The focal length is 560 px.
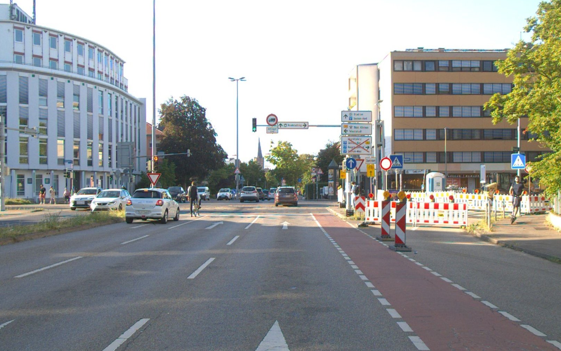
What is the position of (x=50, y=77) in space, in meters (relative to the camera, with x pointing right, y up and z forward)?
(-29.74, 12.03, 73.82)

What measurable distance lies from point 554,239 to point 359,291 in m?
10.4

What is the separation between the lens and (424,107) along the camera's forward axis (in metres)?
72.5

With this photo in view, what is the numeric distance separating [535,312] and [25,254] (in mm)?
10998

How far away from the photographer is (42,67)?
74760 millimetres

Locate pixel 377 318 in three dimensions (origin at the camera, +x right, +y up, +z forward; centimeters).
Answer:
(120, -167, 688)

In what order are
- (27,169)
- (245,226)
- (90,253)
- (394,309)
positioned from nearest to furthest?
(394,309), (90,253), (245,226), (27,169)

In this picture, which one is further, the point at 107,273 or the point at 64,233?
the point at 64,233

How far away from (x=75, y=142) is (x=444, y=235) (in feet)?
220

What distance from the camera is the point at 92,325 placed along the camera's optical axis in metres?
6.41

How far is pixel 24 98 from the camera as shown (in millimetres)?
71546

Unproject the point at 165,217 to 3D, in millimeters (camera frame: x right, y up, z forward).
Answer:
(-4961, -1730, 24496)

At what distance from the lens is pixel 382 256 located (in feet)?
42.4

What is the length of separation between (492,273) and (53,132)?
7214 centimetres

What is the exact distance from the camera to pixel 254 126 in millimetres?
35239

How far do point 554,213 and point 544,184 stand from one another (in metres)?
1.31

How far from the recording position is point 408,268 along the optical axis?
36.5 ft

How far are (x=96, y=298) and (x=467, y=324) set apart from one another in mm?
5011

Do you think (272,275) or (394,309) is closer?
(394,309)

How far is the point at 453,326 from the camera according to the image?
21.5 feet

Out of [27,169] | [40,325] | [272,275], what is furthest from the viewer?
[27,169]

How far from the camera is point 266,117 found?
1378 inches
